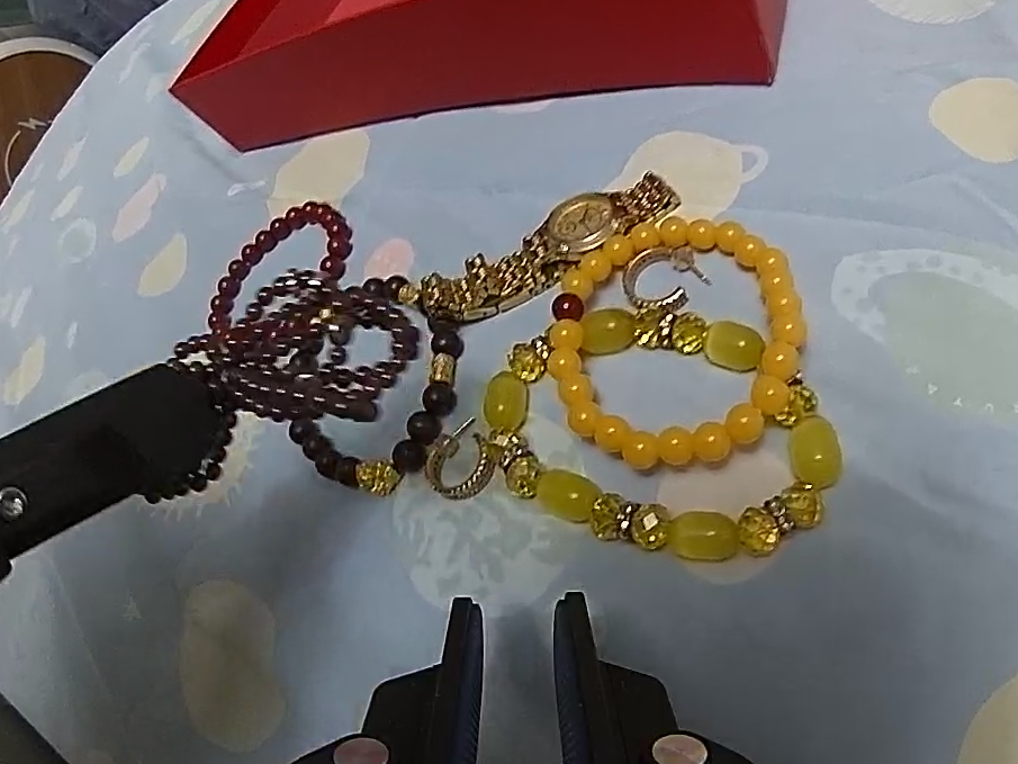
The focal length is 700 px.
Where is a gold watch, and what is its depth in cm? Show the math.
Position in the image: (580, 223)
Endpoints: (428, 314), (667, 183)
Apparent span = √((667 − 428)² + (314 − 183)²) = 273 px
True span ≈ 7.2 cm
Depth = focal length × true span / apparent span = 700 × 7.2 / 273 = 18.5 cm
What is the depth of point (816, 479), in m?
0.127
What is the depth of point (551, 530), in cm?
15.0
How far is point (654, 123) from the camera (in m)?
0.181
